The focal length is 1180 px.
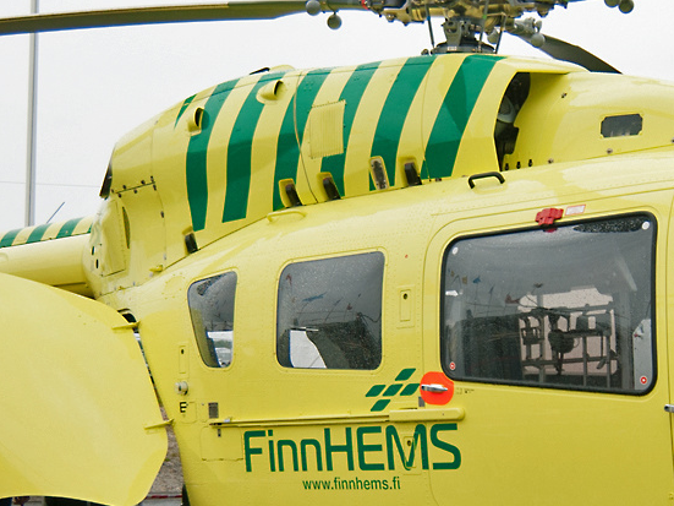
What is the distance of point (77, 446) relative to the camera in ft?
18.7

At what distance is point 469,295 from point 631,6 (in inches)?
69.9

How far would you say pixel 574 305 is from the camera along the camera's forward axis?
445cm

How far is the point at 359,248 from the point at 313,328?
424 mm

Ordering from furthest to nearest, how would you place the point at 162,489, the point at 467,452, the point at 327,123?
1. the point at 162,489
2. the point at 327,123
3. the point at 467,452

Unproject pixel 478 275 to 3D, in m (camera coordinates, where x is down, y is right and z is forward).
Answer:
(0.09, 0.58, 4.79)

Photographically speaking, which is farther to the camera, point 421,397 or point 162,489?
point 162,489

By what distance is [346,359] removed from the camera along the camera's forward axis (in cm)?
517

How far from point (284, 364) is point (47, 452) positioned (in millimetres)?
1208

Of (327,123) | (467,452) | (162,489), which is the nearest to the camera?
(467,452)

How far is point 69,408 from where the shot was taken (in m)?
5.84

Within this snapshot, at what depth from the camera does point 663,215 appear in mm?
4283

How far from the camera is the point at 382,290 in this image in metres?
5.09

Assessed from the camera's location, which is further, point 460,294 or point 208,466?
point 208,466

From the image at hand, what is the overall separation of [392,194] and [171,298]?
142 cm

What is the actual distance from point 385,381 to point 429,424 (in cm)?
31

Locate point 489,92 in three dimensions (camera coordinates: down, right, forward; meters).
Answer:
(-0.71, 0.68, 5.23)

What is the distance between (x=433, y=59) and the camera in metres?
5.45

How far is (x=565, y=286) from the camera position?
4507mm

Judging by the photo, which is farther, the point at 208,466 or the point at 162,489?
the point at 162,489

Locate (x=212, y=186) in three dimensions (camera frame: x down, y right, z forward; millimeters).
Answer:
(-334, -632, 6302)

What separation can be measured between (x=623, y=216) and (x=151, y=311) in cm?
283

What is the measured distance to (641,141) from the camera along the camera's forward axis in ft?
16.1
